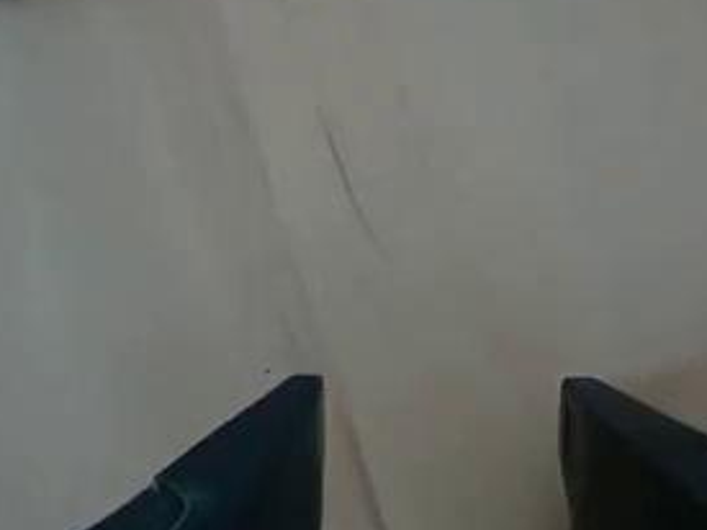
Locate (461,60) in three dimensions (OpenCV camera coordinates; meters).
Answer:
(0.021, -0.039, 0.161)

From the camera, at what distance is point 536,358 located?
0.510 ft

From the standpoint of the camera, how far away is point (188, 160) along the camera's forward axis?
0.16 m

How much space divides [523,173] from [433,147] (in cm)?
1.8

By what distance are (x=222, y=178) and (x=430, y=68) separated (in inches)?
1.79

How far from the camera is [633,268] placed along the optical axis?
15.5cm

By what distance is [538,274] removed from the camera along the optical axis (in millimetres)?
157

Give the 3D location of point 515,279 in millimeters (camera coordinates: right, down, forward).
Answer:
(30, 3, 157)

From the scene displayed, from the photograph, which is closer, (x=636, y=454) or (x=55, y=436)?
(x=636, y=454)

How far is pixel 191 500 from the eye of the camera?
7.0 centimetres

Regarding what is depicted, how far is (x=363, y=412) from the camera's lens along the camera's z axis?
0.516 feet

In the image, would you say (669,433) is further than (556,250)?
No

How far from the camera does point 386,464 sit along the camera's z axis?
15.6 centimetres

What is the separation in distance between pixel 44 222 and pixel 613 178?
110mm

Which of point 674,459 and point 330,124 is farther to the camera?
point 330,124

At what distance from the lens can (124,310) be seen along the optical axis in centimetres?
16.3

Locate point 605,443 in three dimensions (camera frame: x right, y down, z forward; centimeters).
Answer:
(2.6, 1.9, 8.8)

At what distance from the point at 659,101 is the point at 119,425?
4.71 inches

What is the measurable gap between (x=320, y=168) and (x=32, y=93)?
0.198ft

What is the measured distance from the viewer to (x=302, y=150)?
6.38 inches

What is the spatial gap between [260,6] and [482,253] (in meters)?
0.07
